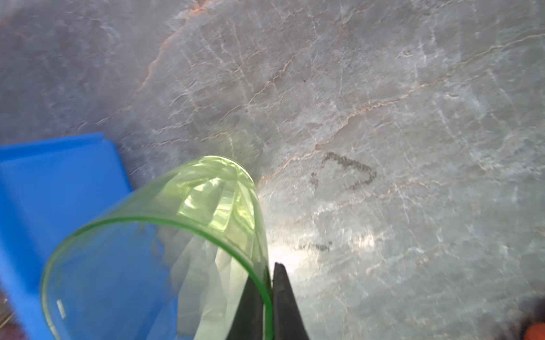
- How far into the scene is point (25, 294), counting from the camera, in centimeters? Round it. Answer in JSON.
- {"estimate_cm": 11}
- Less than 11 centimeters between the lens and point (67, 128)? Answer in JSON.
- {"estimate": false}
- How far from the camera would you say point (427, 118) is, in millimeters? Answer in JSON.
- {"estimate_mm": 155}
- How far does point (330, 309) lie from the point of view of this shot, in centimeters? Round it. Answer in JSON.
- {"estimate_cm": 21}
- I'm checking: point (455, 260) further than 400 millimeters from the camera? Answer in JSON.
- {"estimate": false}
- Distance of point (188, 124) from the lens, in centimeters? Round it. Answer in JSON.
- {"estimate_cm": 18}
